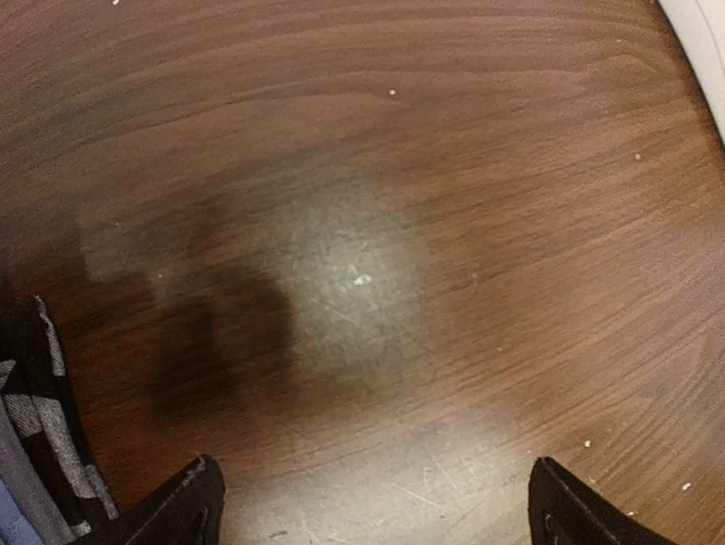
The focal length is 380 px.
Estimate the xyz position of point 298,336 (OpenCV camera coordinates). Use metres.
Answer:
(-0.024, 0.024, 0.140)

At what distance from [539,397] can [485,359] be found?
0.035m

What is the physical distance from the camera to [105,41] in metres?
0.136

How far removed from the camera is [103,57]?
13.5 centimetres

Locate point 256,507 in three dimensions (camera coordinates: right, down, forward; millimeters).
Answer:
(-43, 94, 131)

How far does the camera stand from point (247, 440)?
133 mm

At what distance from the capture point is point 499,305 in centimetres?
15.4

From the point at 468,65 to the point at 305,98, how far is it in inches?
3.19

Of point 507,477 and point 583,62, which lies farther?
point 583,62

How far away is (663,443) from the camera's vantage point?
0.544ft

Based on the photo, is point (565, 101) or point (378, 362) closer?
point (378, 362)

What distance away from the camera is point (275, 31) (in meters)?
0.149

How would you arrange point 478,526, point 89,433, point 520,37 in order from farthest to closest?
point 520,37 > point 478,526 > point 89,433

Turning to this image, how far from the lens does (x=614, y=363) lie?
0.163m

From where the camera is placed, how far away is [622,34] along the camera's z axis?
18.9 centimetres

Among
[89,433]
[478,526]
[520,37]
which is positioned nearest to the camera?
[89,433]

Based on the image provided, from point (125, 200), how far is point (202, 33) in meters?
0.084

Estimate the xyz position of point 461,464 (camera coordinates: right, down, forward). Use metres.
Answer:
(0.042, 0.081, 0.146)

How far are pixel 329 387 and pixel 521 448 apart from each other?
0.092 m

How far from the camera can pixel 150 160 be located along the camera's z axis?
136 mm

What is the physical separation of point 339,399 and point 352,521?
5.5 centimetres

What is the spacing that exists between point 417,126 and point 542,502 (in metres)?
0.145

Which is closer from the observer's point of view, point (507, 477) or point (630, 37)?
point (507, 477)
